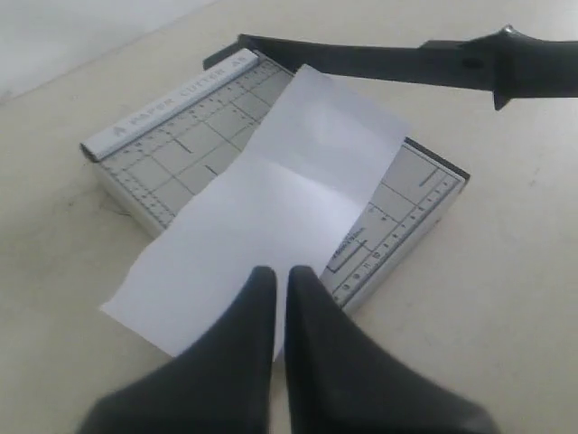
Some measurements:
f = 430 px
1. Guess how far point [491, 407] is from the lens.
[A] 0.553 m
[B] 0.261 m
B
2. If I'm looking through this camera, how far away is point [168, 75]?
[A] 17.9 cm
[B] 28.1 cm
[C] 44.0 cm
C
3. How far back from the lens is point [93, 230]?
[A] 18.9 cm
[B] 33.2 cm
B
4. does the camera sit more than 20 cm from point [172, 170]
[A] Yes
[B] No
A
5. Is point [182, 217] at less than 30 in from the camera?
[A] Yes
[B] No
A
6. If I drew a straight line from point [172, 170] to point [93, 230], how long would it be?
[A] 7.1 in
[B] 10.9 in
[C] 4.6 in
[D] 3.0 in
D
